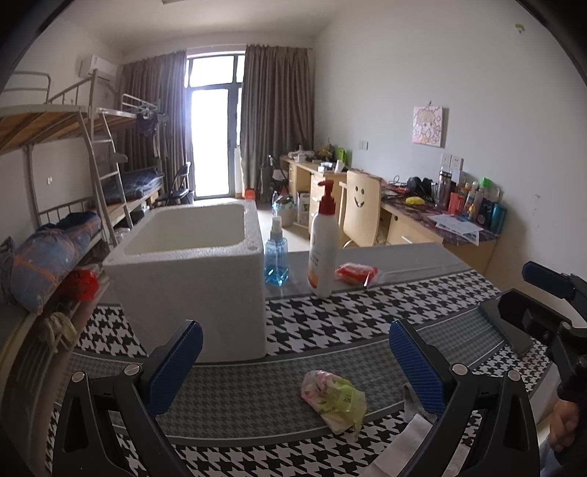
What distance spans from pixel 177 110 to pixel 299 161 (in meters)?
2.21

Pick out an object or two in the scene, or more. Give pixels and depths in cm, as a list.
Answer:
- crumpled pink-and-green plastic tissue packet (333, 398): 20.0 cm
- white foam box (194, 275): 19.2 cm
- black-and-white houndstooth tablecloth (330, 319): 34.5 cm
- blue spray bottle (276, 253): 39.2 cm
- red snack packet (356, 273): 42.6 cm

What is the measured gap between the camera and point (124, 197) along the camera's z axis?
4.920ft

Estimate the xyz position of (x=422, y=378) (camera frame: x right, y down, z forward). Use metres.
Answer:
(0.050, 0.049, 0.069)

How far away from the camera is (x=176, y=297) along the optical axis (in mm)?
199

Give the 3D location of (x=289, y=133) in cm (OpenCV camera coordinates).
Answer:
(-9.4, -199.2, 331.9)

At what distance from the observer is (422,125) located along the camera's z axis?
48.66 inches

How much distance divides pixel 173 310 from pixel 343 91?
2.96 metres

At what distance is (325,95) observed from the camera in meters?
2.69

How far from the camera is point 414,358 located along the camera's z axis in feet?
0.26

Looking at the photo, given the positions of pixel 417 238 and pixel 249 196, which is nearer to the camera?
pixel 417 238

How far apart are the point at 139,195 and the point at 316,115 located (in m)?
2.88

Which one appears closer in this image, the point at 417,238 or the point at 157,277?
the point at 157,277

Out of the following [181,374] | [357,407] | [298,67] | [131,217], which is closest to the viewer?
[181,374]

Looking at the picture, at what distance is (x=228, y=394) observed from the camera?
0.730 feet

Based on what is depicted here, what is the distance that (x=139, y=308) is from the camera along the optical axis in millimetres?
195

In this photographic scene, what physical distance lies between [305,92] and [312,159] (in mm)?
1457

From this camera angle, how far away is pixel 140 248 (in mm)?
234
